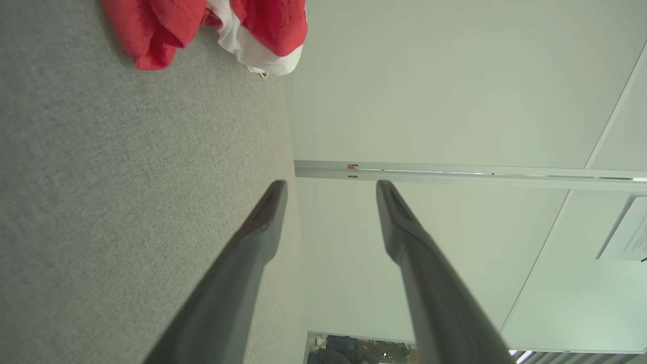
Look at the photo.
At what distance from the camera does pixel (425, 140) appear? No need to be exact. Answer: 0.79 metres
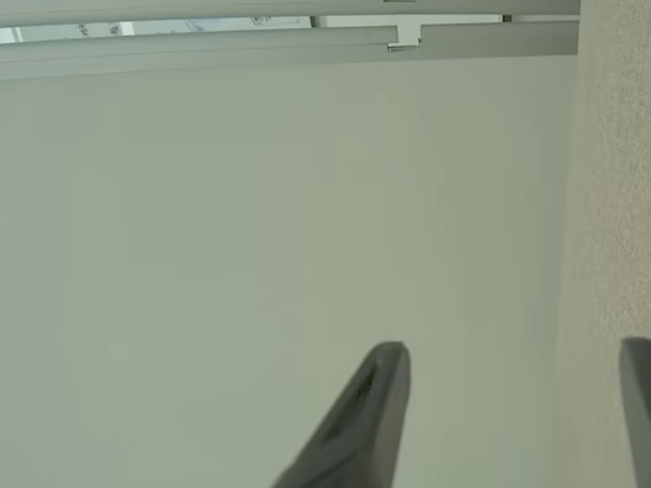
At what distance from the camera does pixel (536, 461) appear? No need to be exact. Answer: 1.01 metres
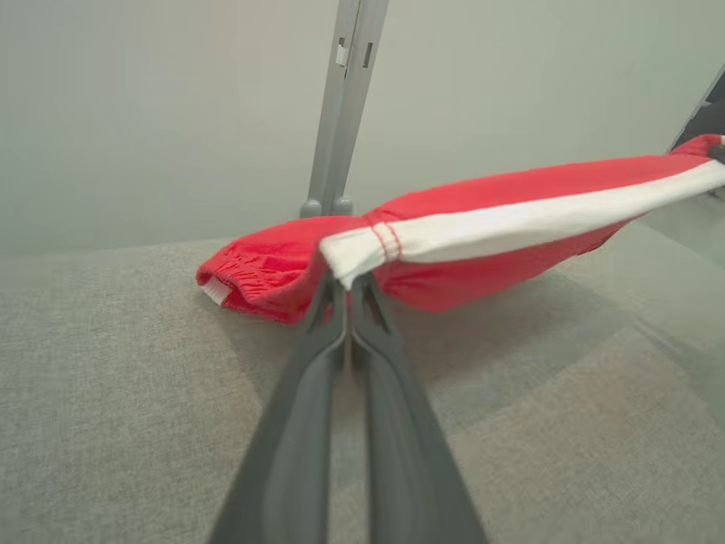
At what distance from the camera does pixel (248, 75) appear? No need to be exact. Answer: 0.49 metres
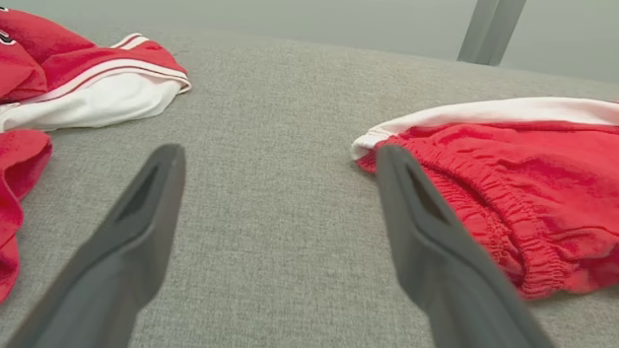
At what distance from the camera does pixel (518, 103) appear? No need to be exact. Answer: 0.32 metres
